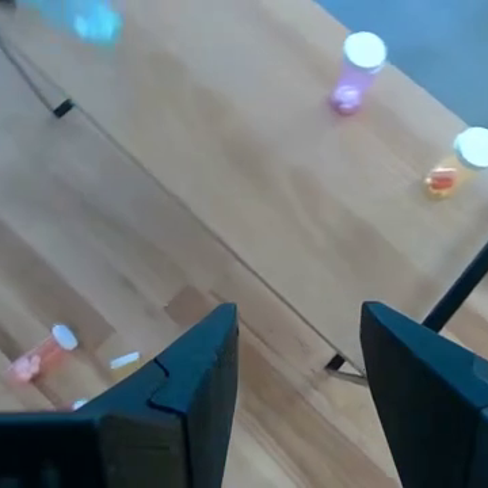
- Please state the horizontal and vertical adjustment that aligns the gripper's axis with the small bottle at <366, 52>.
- Move 53 mm to the right and 72 mm up.
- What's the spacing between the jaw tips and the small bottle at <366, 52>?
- Around 224 mm to the small bottle at <366, 52>.
